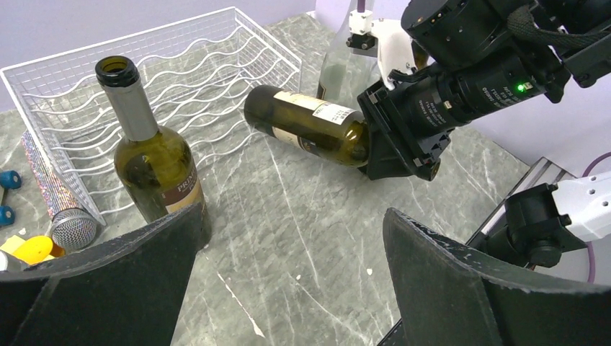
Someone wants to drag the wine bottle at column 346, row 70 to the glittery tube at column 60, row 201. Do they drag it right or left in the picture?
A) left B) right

A

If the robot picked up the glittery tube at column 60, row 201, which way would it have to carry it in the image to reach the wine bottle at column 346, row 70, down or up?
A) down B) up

B

